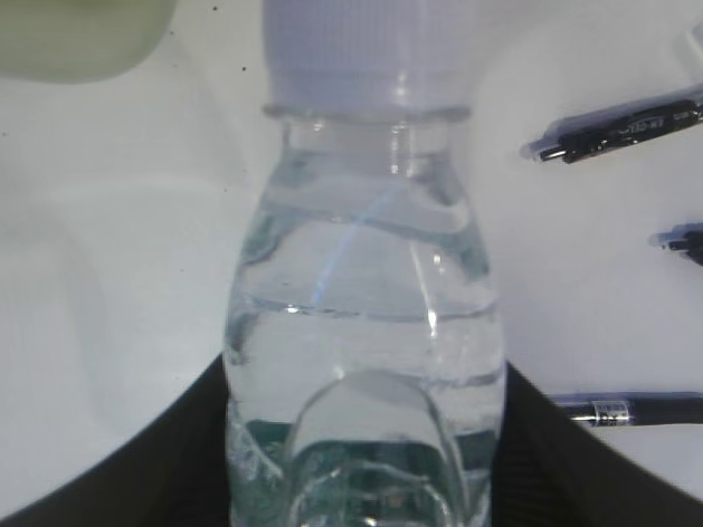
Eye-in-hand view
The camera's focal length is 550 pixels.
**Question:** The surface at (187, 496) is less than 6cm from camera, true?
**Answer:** no

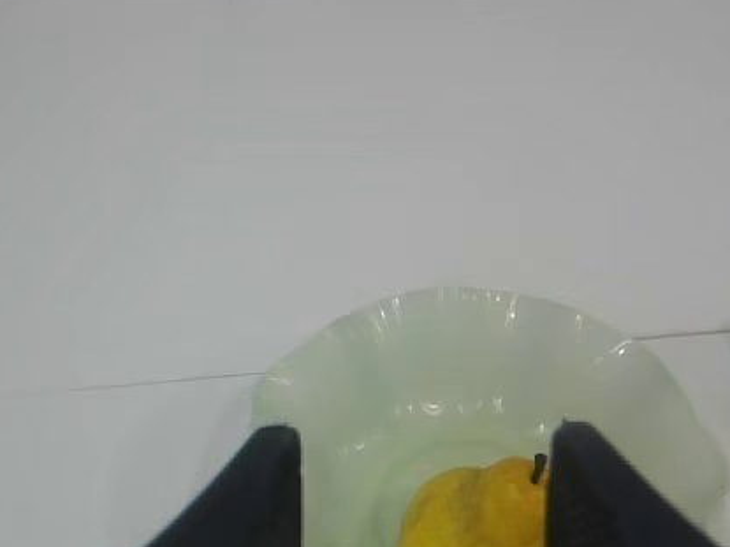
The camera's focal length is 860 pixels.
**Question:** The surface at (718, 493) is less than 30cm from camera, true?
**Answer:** no

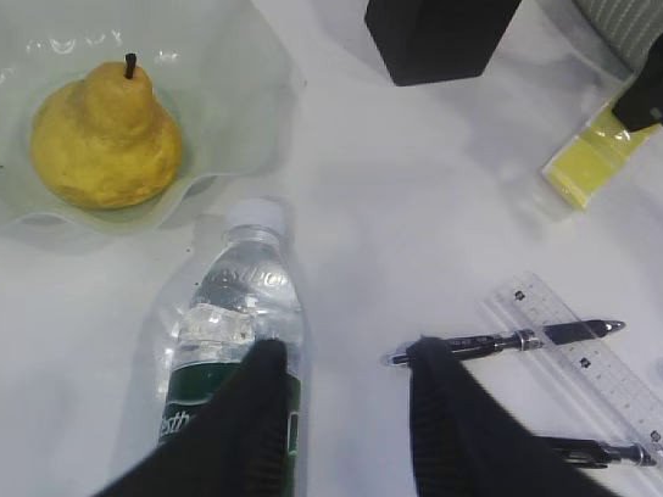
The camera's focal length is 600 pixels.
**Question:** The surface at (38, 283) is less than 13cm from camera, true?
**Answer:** no

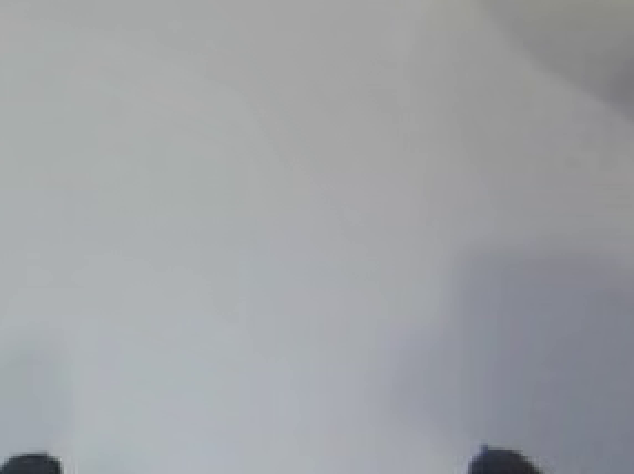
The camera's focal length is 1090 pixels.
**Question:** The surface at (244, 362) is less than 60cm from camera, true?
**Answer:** yes

